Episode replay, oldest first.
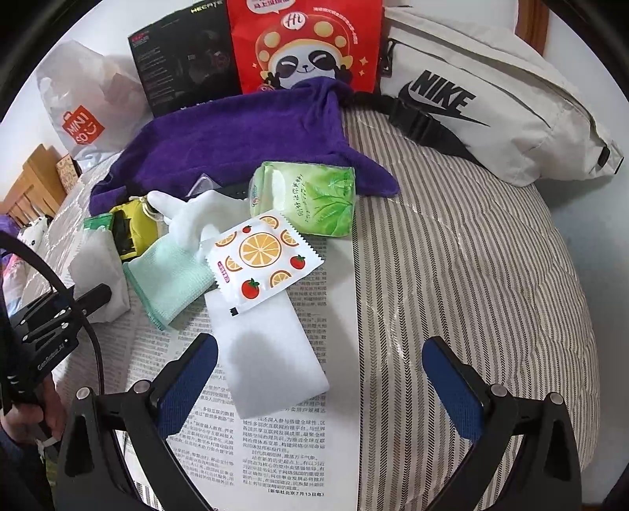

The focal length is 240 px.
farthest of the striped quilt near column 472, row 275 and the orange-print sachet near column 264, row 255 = The striped quilt.
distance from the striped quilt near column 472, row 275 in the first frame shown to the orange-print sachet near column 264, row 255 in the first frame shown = 16.4 cm.
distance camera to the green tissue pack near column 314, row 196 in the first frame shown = 16.9 cm.
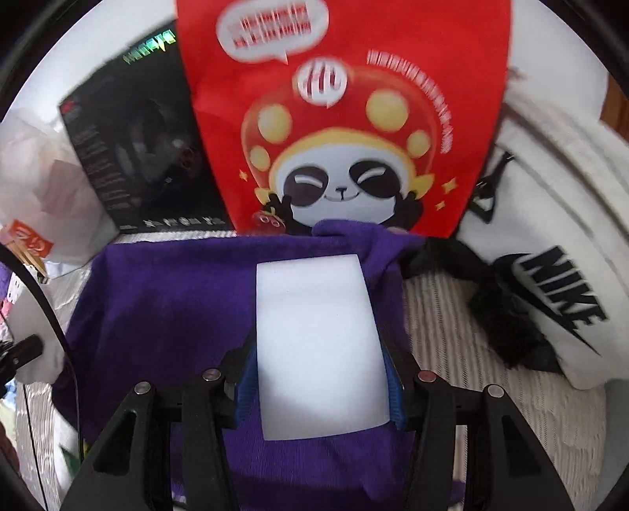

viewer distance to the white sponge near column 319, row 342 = 9.1 cm.
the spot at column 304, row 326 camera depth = 9.5 cm.
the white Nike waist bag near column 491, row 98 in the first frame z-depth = 17.2 cm.
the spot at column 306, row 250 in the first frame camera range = 15.0 cm.
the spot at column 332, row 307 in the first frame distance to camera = 16.2 cm.
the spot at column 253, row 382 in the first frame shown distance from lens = 10.9 cm.
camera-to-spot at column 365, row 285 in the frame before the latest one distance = 17.1 cm.
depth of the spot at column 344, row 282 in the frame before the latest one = 17.1 cm.
